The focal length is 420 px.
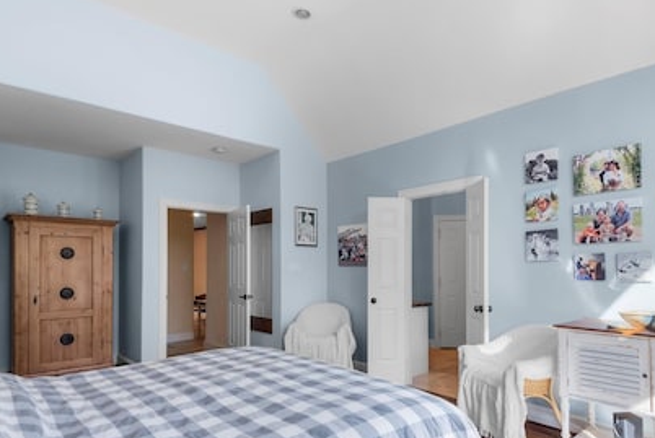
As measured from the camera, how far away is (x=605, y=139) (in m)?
3.02

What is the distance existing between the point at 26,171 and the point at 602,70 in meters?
5.85

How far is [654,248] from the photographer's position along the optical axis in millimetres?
2666

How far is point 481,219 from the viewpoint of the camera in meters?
3.67

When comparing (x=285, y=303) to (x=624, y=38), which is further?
(x=285, y=303)

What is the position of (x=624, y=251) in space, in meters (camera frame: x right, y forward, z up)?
(2.11, 2.80, -0.24)

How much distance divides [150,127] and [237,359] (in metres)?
2.85

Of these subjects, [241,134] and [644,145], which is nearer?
[644,145]

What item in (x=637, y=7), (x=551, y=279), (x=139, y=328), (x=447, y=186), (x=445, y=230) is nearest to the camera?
(x=637, y=7)

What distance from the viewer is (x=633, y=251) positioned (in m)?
2.76

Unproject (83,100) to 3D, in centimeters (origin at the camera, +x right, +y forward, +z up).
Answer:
(-198, 379, 95)

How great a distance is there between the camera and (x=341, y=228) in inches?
208

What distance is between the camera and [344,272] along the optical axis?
519cm

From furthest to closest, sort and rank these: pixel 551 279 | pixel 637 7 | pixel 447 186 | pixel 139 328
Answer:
pixel 139 328 → pixel 447 186 → pixel 551 279 → pixel 637 7

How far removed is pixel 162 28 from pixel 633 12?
3779 mm

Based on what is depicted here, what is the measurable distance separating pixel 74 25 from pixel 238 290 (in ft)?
9.96

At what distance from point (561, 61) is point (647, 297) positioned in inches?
72.2

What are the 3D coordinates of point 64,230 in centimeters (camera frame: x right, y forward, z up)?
(-280, 480, -16)

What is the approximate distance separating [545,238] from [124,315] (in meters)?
4.93

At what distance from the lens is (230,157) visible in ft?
18.0

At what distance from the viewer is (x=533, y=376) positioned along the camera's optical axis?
2.63m

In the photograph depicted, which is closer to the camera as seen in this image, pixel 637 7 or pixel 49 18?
pixel 637 7

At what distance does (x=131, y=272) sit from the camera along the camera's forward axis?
527cm
